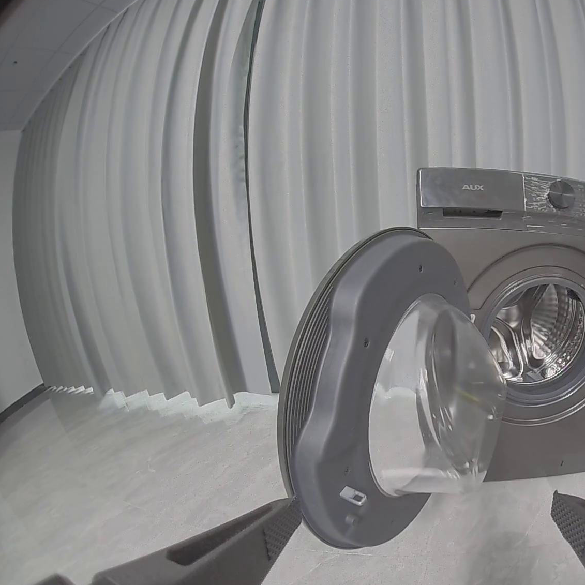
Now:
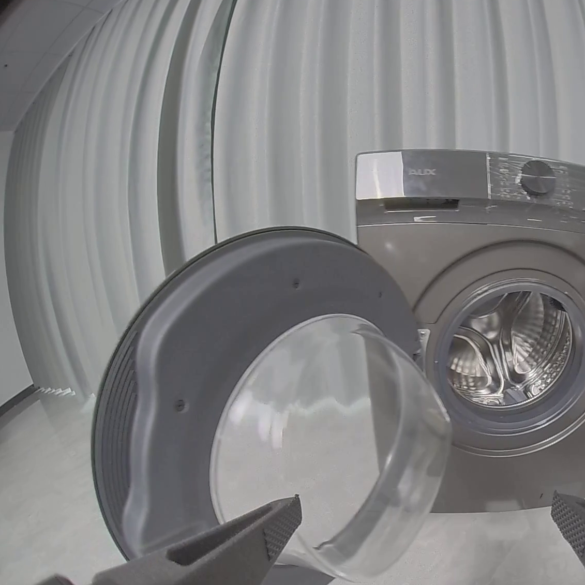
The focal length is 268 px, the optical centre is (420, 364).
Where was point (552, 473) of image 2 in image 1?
[570, 441]
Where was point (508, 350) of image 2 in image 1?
[528, 338]
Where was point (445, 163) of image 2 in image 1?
[490, 180]
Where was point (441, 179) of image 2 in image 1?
[487, 193]
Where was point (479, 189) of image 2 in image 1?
[516, 202]
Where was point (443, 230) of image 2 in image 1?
[487, 235]
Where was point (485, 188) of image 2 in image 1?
[521, 202]
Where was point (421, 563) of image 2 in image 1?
[461, 525]
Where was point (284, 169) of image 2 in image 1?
[318, 173]
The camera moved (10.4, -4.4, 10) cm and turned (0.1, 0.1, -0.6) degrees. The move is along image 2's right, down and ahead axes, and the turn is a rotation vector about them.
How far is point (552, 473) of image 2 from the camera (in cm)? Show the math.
In image 1: (570, 441)
Lens distortion: too large to triangulate
Depth ~ 62.0 cm
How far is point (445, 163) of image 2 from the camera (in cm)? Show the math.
In image 1: (490, 180)
Lens distortion: too large to triangulate
Depth ~ 36.5 cm
